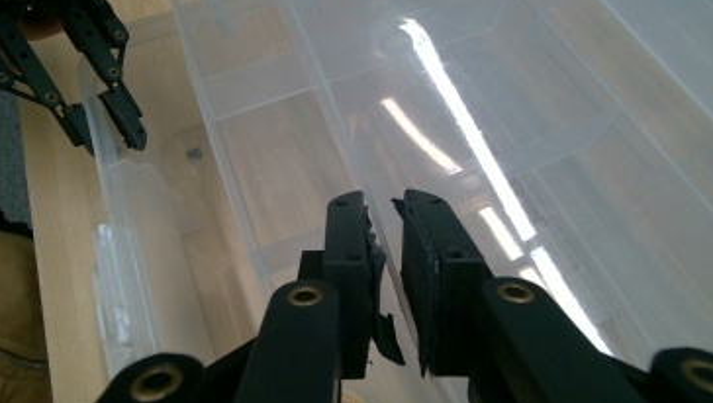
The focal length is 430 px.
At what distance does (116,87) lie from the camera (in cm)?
25.5

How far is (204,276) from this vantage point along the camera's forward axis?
0.299 meters

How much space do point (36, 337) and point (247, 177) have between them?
18.2cm

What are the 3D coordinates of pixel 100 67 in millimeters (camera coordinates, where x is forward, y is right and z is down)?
(246, -151, -79)

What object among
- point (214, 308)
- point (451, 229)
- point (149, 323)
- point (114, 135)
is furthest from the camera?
point (214, 308)

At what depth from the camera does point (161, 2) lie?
1.373ft

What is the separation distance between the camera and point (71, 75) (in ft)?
1.242

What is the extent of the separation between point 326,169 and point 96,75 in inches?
6.55

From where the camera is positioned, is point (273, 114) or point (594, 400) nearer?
point (594, 400)

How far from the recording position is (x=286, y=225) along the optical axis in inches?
12.47

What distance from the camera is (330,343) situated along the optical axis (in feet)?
0.192

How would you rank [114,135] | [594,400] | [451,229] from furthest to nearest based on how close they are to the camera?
[114,135], [451,229], [594,400]

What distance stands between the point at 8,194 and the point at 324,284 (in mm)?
1232

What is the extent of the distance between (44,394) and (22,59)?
0.700 ft

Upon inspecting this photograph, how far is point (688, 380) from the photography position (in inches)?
2.14

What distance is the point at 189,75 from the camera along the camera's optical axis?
38.0 cm

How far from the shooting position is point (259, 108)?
35.9 cm

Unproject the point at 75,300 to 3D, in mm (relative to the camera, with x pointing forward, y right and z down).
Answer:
(290, -195, 68)

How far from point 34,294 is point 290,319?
1.047ft

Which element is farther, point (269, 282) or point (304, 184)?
point (304, 184)

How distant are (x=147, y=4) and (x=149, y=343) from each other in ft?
1.197

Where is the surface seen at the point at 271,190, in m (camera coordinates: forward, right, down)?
(0.329, -0.066, -0.009)

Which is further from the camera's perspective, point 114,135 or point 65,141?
point 65,141
